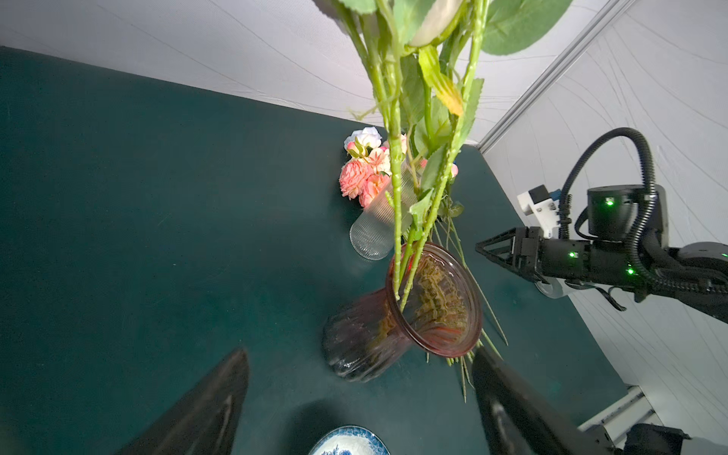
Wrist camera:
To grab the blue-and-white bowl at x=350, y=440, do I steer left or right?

left

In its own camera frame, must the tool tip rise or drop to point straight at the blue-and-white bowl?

down

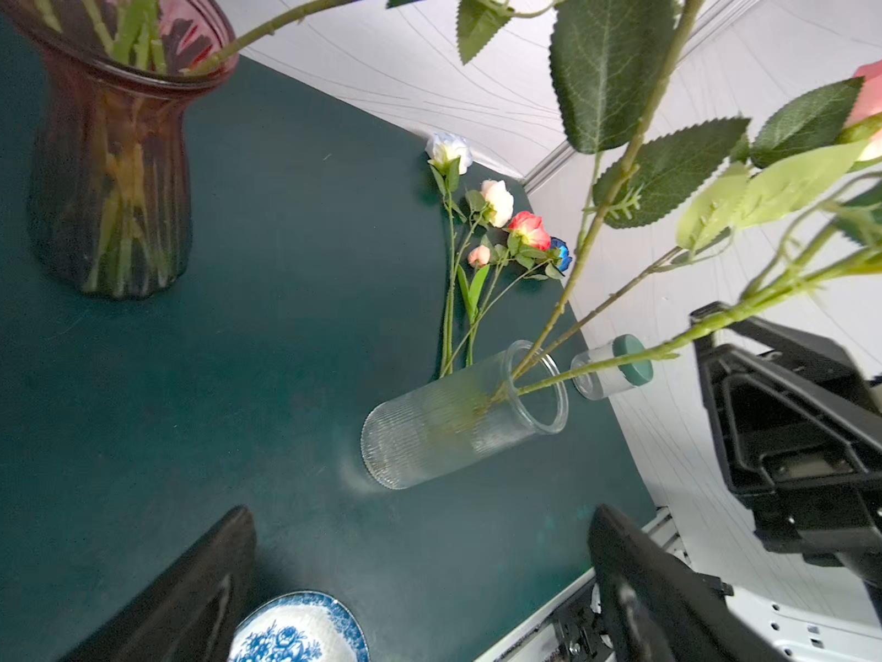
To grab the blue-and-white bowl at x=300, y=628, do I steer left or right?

left

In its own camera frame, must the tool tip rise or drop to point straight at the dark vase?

up

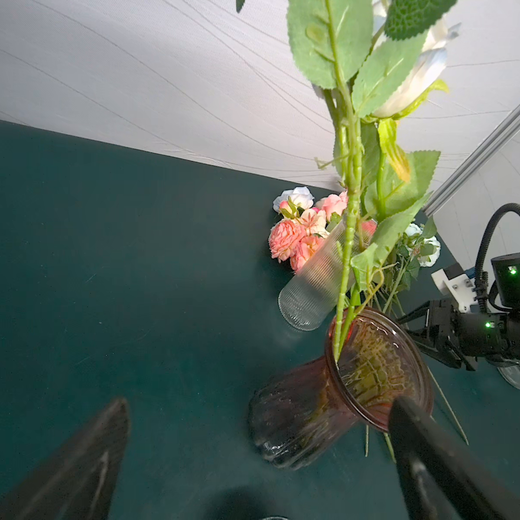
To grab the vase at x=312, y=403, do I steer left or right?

right

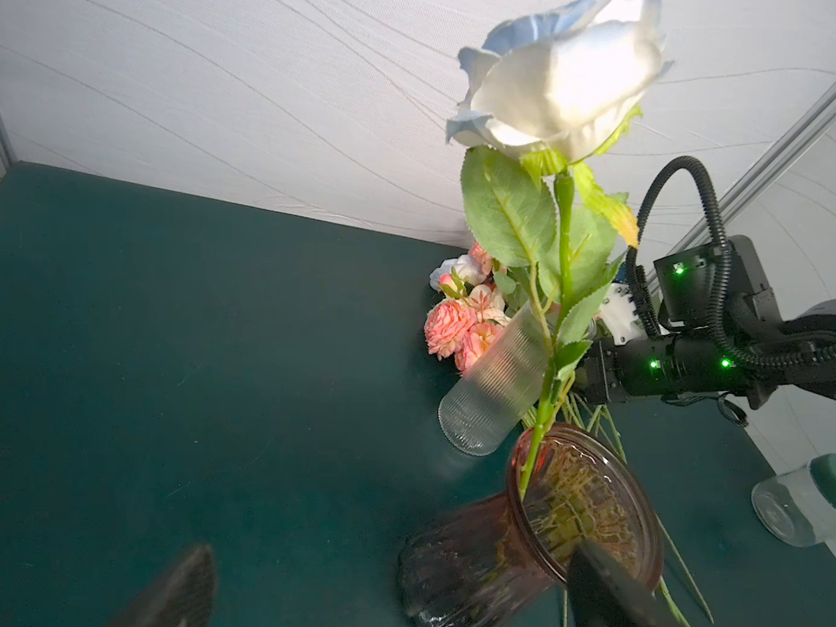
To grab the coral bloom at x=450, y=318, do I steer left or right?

right

